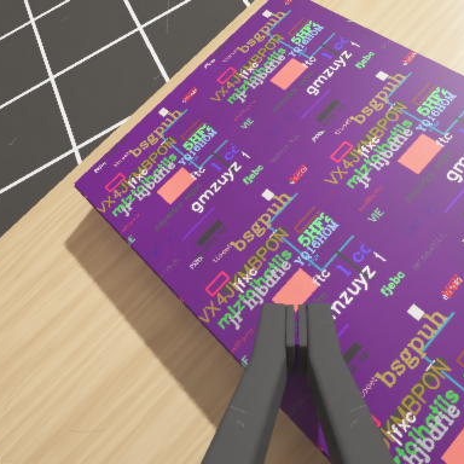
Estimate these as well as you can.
- the book sideways distance from gripper (cm; count right as positive): 3.0
- the spot at (347,122) side-to-side offset relative to the gripper (cm; count right as positive): 2.1
- the spot at (154,127) left-right relation to gripper: left
